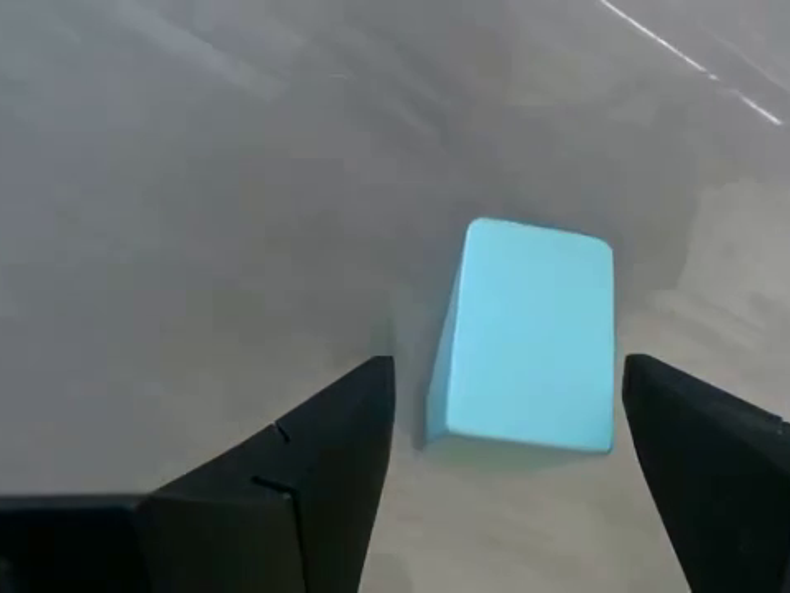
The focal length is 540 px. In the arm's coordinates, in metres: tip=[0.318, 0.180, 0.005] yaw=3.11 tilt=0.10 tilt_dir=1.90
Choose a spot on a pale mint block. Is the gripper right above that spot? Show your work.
Pale mint block: pixel (524, 336)
Spot straight below the gripper: (524, 383)
Offset right in the image ~ -0.002 m
Offset up in the image ~ 0.017 m
Image right, in the arm's axes = (cos(yaw), sin(yaw)) = (cos(3.11), sin(3.11)) = (-1.000, 0.032)
Image up, in the arm's axes = (-sin(yaw), cos(yaw)) = (-0.032, -1.000)
Move = offset right * image right + offset up * image up = -0.002 * (-1.000, 0.032) + 0.017 * (-0.032, -1.000) = (0.001, -0.017) m
Target = tip + move = (0.318, 0.180) + (0.001, -0.017) = (0.319, 0.163) m
Distance to move = sqrt(0.001**2 + (-0.017)**2) = 0.017 m
Lined up (within 0.02 m)? 0.017 < 0.02, so yes
